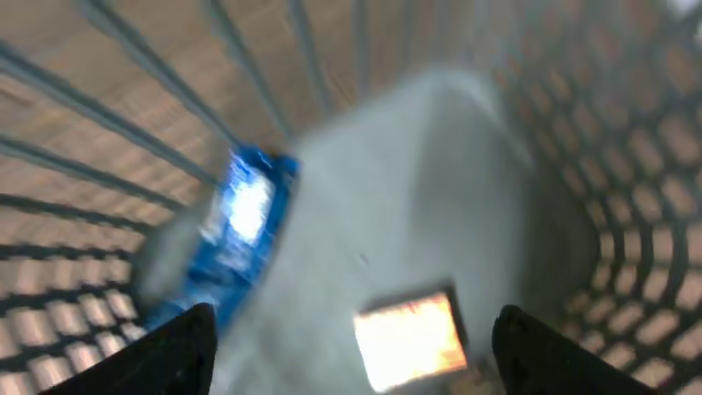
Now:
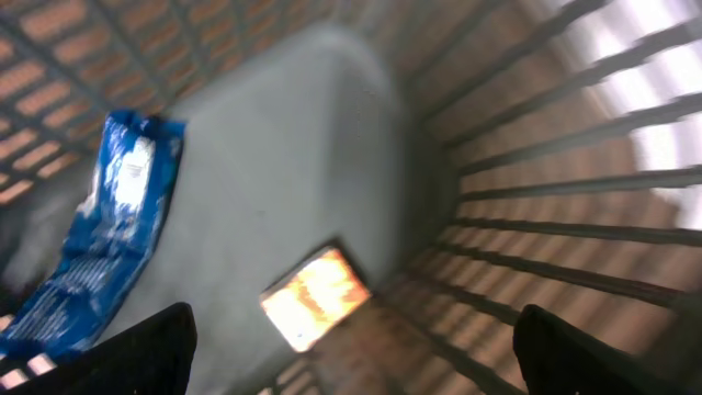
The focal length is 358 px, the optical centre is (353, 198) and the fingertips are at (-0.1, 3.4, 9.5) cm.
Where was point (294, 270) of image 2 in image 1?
[398, 304]
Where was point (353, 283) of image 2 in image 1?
[456, 343]
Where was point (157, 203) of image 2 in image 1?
[269, 235]
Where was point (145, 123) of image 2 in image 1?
[267, 160]
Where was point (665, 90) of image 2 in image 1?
out of view
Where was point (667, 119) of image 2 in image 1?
out of view
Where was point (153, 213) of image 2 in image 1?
[265, 244]
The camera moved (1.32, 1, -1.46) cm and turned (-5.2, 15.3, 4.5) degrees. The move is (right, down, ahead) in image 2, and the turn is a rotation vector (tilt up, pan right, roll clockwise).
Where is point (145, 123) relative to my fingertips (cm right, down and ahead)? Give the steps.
Match in image 1: (267, 160)
Lens distortion: small
Corrected for the turn = (267, 160) rotated by (5.2, -15.3, -4.5) degrees = (149, 132)
Disparity in y = 132 - 123 = 9 px, too small to triangulate
Depth by eye ≈ 27.3 cm
Right of the camera ≈ -16.1 cm
Down from the camera ≈ -5.8 cm
Offset = (right, down, depth) - fingertips = (-16.1, -5.8, 27.3) - (-0.1, 3.4, 9.5) = (-16.0, -9.2, 17.8) cm
Between the fingers? no
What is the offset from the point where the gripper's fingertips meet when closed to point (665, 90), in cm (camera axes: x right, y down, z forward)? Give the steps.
Match in image 1: out of view, so can't triangulate
Depth by eye ≈ 18.1 cm
Right of the camera ≈ 16.0 cm
Down from the camera ≈ -5.6 cm
Offset = (right, down, depth) - fingertips = (16.0, -5.6, 18.1) - (-0.1, 3.4, 9.5) = (16.1, -9.0, 8.6) cm
Between the fingers? no
